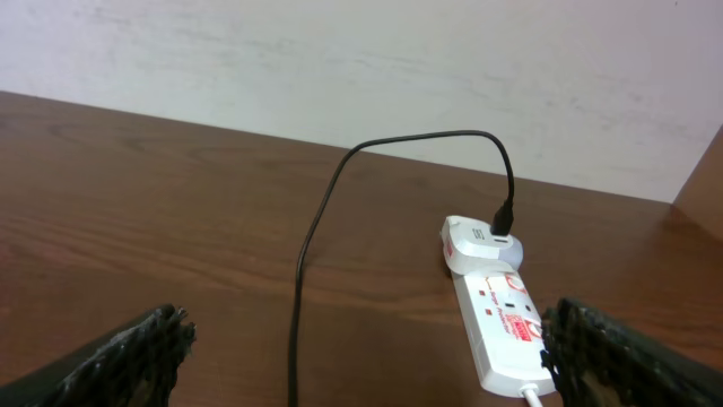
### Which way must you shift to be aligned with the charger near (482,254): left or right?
Right!

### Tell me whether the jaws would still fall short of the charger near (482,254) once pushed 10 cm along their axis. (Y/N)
Y

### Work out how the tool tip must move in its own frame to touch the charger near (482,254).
Right: 11.2 cm, then down: 11.1 cm, then forward: 21.1 cm

